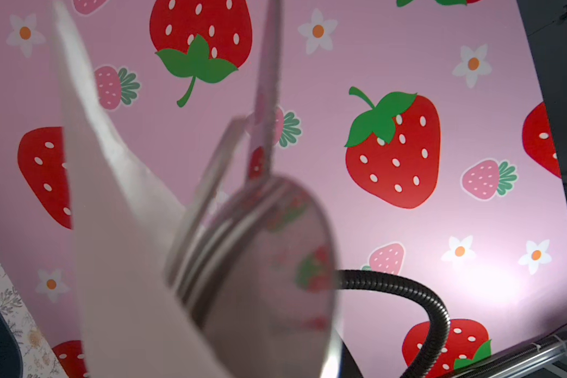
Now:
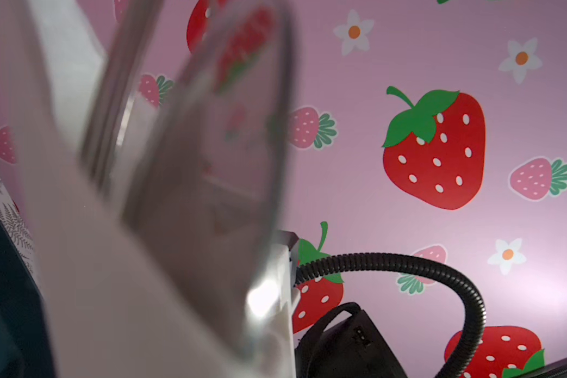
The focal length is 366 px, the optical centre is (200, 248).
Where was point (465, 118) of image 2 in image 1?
[422, 120]
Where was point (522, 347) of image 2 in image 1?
[472, 338]
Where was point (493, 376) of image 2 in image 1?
[446, 367]
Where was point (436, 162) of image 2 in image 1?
[395, 163]
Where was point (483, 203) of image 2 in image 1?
[438, 202]
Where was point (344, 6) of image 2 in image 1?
[308, 5]
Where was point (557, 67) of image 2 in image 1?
[504, 74]
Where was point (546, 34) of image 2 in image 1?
[495, 41]
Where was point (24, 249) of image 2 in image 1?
out of view
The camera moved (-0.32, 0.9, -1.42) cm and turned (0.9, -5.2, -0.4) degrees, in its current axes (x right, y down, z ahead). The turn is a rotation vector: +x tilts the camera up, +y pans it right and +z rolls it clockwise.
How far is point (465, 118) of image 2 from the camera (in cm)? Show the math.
Same point in image 1: (422, 120)
Lens distortion: small, but non-square pixels can throw off triangulation
Depth ≈ 60.7 cm
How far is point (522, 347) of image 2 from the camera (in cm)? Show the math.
Same point in image 1: (472, 338)
Lens distortion: small, but non-square pixels can throw off triangulation
Depth ≈ 68.3 cm
